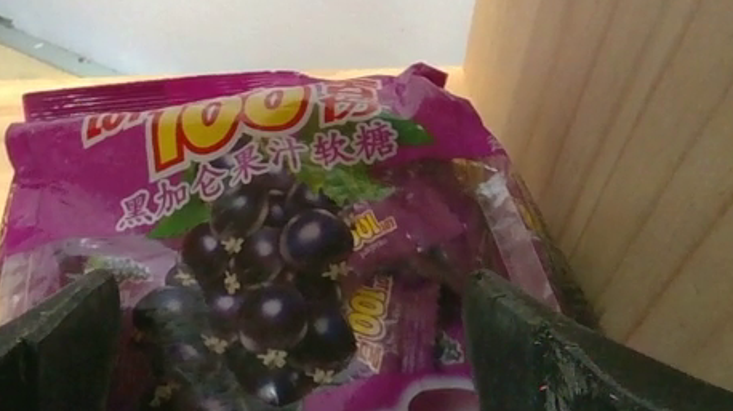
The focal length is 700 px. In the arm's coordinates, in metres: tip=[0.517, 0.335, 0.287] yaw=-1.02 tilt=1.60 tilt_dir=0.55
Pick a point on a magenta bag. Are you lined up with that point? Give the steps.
Magenta bag: at (288, 203)
Going straight down, the gripper lands at: (292, 285)
Offset right in the image: about 0.000 m
Offset up in the image: about 0.017 m
Image right, in the arm's axes = (cos(yaw), sin(yaw)) = (cos(-1.02), sin(-1.02)) = (0.523, -0.852)
Image up, in the arm's axes = (-sin(yaw), cos(yaw)) = (0.852, 0.523)
Move = offset right * image right + offset up * image up = 0.000 * (0.523, -0.852) + 0.017 * (0.852, 0.523) = (0.014, 0.009) m
New position = tip + move = (0.517, 0.335) + (0.014, 0.009) = (0.531, 0.344) m
Length of the move = sqrt(0.014^2 + 0.009^2) = 0.017 m
Lined up (within 0.02 m)? 0.017 < 0.02, so yes
